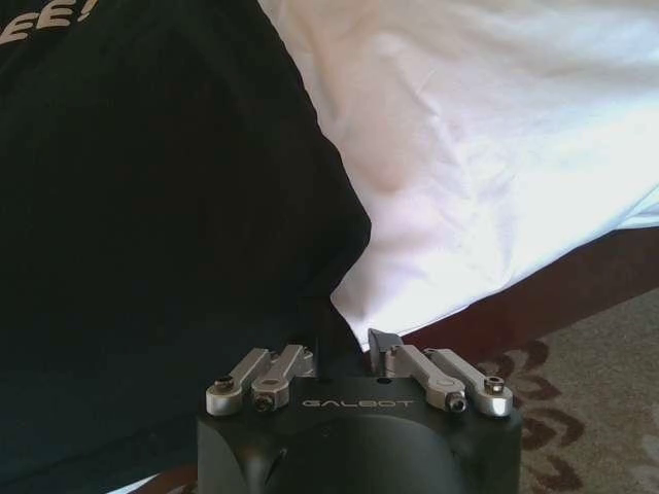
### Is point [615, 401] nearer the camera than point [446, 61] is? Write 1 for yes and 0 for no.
0

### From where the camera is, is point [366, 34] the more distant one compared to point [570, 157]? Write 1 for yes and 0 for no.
1

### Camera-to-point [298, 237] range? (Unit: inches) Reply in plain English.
The z-distance from the camera to point [298, 237] is 9.1 in.

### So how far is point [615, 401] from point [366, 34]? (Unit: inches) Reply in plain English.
distance from point [615, 401] to point [366, 34] is roughly 26.9 in

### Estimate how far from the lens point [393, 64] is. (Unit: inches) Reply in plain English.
The camera is separated from point [393, 64] by 10.1 in.

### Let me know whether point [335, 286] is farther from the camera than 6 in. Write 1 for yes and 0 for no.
1

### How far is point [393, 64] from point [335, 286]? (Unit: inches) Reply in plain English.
Point [393, 64] and point [335, 286] sit about 5.8 in from each other.

